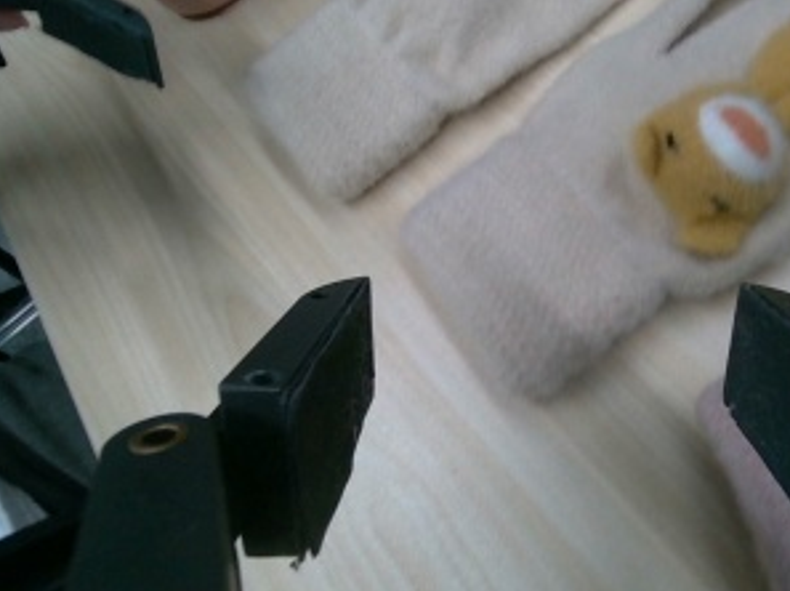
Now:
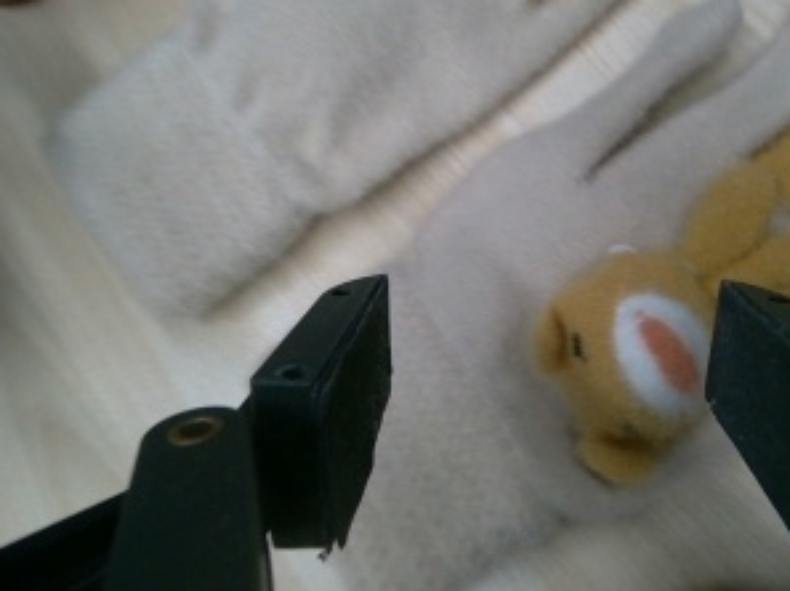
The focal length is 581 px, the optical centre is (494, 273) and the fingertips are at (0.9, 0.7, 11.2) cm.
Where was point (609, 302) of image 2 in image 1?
[693, 107]
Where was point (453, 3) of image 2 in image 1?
out of view
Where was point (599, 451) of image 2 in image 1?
[695, 232]
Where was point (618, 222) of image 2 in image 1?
[693, 73]
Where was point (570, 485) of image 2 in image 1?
[672, 266]
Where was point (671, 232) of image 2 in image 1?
[738, 73]
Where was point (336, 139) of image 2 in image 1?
[462, 57]
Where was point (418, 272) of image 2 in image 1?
[532, 137]
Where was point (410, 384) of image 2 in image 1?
[533, 207]
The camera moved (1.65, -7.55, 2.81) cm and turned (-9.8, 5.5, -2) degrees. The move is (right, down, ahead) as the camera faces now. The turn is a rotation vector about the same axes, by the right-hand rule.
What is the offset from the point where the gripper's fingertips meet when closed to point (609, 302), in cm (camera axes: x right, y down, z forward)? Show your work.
Same point in image 1: (693, 107)
Lens distortion: small
With the camera's turn undone = (693, 107) rotated by (9.8, -5.5, 2) degrees = (651, 6)
Disparity in y = 6 - 302 = -296 px
Pixels from centre = 6 - 273 = -267 px
Depth = (focal length * move down - pixels from centre * move ahead) / disparity = (581 * (-7.55) - (-267) * 2.81) / (-296) = (-4386.55 - (-750.27)) / (-296) = -3636.28 / (-296) = 12.3 cm
Right of the camera = (x - centre x) * depth / focal length = (609 - 494) * 12.3 / 581 = 2.4 cm
Down from the camera = (y - centre y) * depth / focal length = (302 - 273) * 12.3 / 581 = 0.6 cm
Offset = (right, down, depth) - fingertips = (2.4, 0.6, 12.3) - (0.9, 0.7, 11.2) = (1.5, -0.1, 1.1) cm
Would the fingertips close on that exact spot? maybe
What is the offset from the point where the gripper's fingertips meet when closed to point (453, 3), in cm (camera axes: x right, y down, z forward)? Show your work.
Same point in image 1: out of view, so can't triangulate
Depth ~ 16.4 cm
Right of the camera = (x - centre x) * depth / focal length = (453 - 494) * 16.4 / 581 = -1.2 cm
Down from the camera = (y - centre y) * depth / focal length = (3 - 273) * 16.4 / 581 = -7.6 cm
Offset = (right, down, depth) - fingertips = (-1.2, -7.6, 16.4) - (0.9, 0.7, 11.2) = (-2.1, -8.3, 5.2) cm
Would the fingertips close on that exact spot? no
